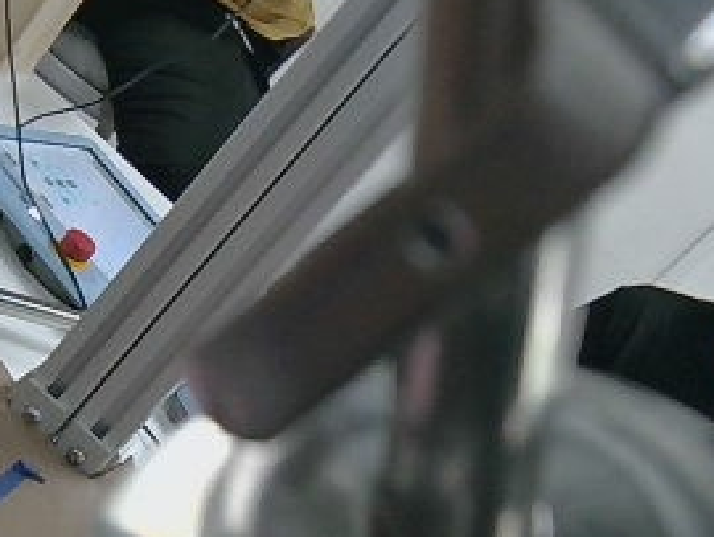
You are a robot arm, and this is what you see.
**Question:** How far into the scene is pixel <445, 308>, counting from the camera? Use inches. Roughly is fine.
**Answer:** roughly 5 in

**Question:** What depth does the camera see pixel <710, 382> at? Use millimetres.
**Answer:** roughly 1680 mm

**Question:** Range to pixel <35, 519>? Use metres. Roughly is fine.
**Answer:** roughly 0.60 m

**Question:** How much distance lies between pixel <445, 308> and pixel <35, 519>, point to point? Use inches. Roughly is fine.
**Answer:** roughly 21 in

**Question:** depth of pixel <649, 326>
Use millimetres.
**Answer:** roughly 1727 mm

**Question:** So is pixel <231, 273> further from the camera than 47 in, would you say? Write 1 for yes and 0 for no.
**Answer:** 0

